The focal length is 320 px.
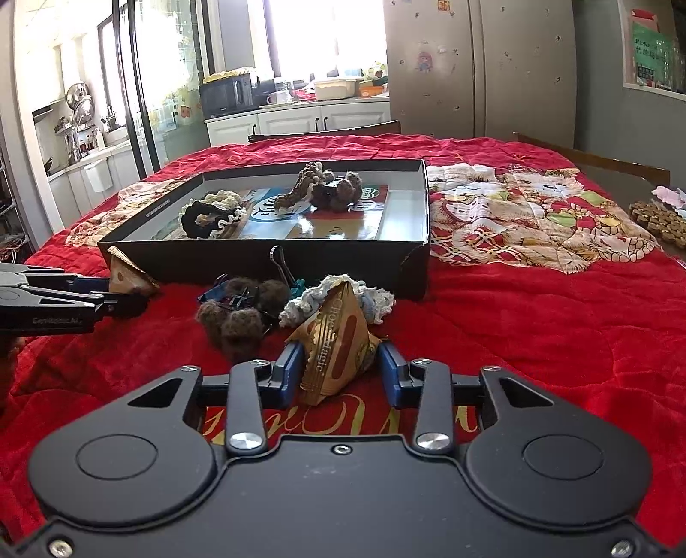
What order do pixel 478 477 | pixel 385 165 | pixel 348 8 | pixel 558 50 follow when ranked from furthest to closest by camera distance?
pixel 348 8
pixel 558 50
pixel 385 165
pixel 478 477

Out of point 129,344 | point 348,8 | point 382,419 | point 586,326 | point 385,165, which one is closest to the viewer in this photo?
point 382,419

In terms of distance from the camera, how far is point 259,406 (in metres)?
0.07

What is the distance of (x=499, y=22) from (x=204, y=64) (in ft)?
6.96

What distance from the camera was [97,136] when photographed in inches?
105.28

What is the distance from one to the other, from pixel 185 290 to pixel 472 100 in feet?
4.70

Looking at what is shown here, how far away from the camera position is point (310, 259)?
210 mm

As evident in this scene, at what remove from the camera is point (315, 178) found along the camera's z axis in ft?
1.04

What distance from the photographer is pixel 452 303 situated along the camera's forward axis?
7.92 inches

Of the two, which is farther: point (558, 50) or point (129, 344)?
point (558, 50)

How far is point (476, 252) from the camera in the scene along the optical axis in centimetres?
25.1

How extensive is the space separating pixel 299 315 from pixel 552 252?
8.85 inches

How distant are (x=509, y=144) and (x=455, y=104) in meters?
0.85

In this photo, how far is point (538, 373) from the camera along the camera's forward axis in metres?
0.14

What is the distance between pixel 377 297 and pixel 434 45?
1.43 metres

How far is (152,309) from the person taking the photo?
0.741 feet

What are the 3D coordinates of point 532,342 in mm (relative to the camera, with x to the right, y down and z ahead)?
(114, 43, 163)

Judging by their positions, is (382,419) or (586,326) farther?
(586,326)

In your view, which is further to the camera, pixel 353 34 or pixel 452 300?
pixel 353 34

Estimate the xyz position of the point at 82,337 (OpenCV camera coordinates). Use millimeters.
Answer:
(-215, 55, 197)

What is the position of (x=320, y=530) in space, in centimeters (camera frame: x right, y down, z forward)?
(-0.3, 3.8, 3.5)

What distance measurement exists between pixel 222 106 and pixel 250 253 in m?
2.20

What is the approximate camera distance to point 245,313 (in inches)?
6.76
